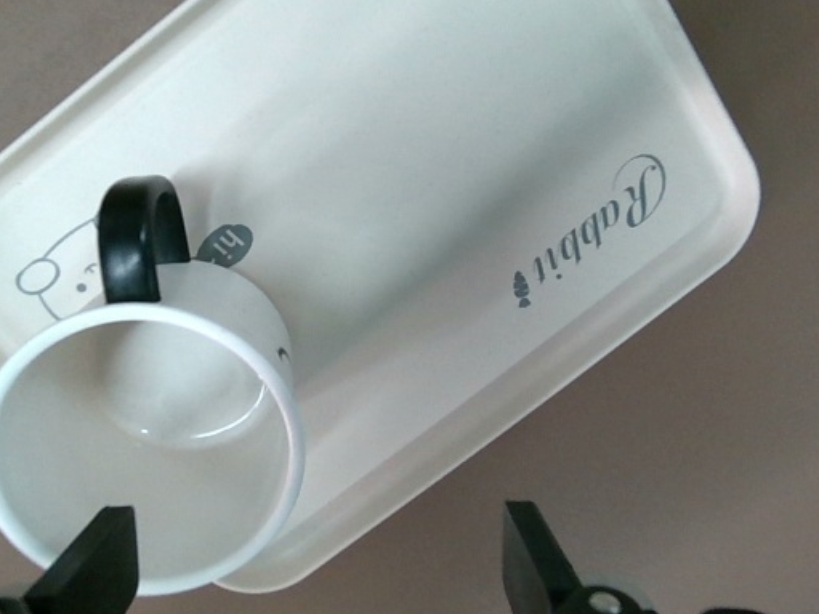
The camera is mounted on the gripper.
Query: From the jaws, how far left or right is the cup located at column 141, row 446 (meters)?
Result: 0.084 meters left
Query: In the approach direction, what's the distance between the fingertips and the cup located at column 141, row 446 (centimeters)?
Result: 9.7 centimeters
